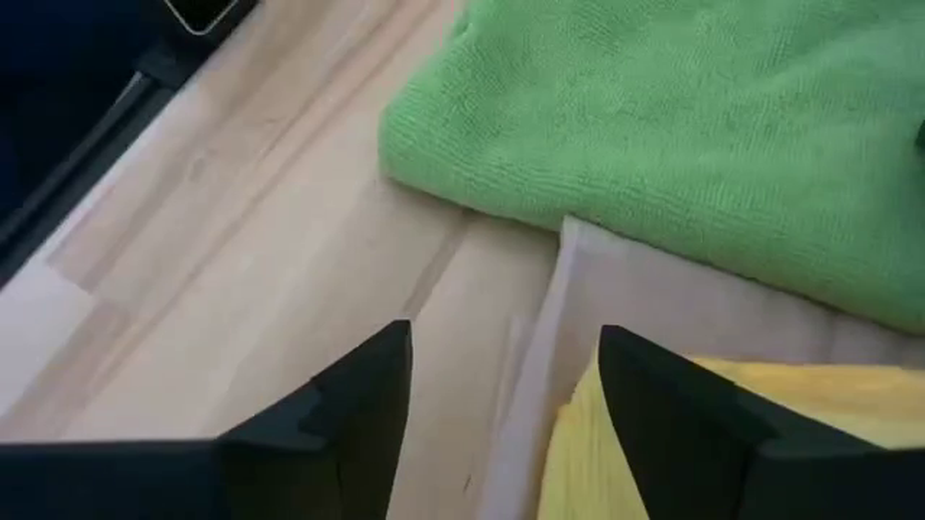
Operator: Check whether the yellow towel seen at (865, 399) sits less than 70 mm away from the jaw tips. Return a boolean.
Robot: False
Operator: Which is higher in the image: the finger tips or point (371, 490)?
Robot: The finger tips.
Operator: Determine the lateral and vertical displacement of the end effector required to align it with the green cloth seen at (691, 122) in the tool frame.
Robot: Right: 2.6 in, up: 1.8 in.
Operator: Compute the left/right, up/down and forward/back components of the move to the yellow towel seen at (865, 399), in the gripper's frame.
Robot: Right: 3.8 in, down: 0.8 in, forward: 0.2 in.
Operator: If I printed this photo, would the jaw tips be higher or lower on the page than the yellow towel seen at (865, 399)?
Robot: Higher.
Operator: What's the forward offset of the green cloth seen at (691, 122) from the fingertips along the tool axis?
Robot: 2.6 in.
